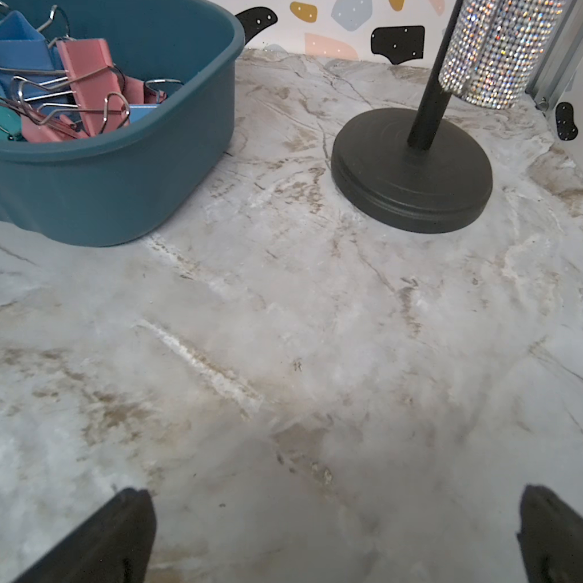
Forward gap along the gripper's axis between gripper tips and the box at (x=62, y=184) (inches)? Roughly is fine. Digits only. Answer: 4
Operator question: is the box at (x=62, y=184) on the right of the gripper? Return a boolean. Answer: false
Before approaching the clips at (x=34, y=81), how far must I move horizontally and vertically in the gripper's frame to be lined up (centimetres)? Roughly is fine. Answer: left 18, then up 9
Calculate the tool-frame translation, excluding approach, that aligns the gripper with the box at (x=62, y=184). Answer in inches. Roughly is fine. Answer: left 5, then up 2
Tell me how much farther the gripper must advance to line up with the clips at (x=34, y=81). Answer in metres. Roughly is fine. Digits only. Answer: 0.19
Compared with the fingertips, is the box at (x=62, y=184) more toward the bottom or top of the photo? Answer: top
